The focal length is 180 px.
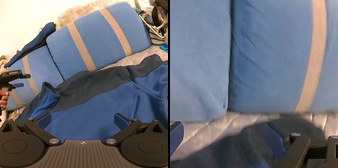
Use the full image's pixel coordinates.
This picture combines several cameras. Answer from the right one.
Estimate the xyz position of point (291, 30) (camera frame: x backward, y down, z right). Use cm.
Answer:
(-35.6, -10.9, 8.1)

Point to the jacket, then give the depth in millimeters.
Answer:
(250, 150), 267 millimeters

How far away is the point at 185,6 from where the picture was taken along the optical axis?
0.276m

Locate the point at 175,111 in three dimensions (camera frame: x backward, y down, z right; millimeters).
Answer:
(-317, 52, -149)

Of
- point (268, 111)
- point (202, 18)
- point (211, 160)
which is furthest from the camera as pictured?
point (268, 111)

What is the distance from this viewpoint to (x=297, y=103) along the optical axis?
0.410 m

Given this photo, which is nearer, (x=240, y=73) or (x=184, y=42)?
(x=184, y=42)

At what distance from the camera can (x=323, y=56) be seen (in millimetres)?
397

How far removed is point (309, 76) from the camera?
0.398 meters

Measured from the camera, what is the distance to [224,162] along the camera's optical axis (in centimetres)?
24.4

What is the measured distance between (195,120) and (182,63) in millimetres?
121

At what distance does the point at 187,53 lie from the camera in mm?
293

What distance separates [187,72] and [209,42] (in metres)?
0.067

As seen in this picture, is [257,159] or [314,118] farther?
[314,118]

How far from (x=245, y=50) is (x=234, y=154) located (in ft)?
0.631

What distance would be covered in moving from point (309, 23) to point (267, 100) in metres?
0.194

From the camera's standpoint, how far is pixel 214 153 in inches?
10.02

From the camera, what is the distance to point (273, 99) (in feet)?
1.276
